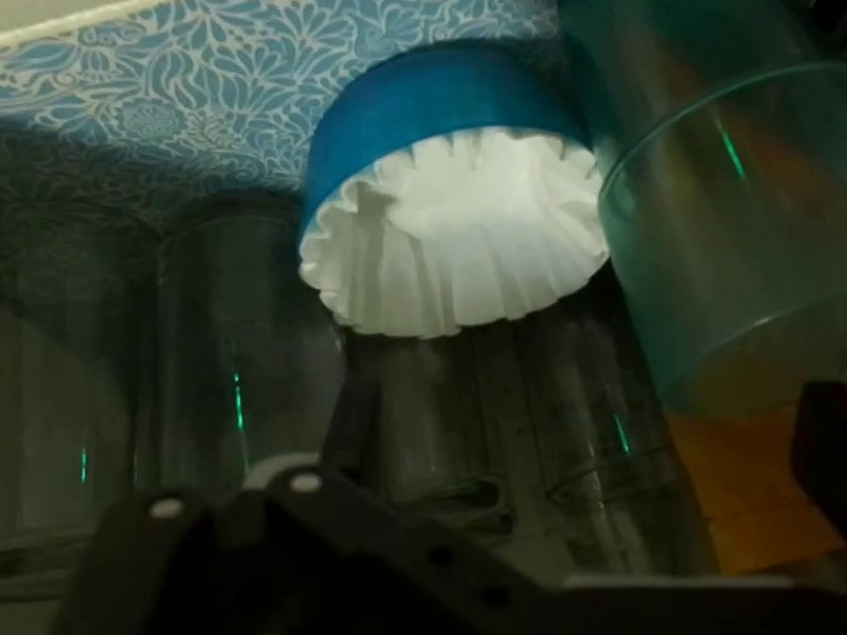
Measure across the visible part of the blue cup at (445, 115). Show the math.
Real size ≈ 8.7 cm
Opposite edges: (308, 160), (548, 82)
Size in the image = √((548 − 308)² + (160 − 82)²) = 252 px
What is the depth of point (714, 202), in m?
0.197
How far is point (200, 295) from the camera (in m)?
0.297
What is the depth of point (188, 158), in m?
0.286
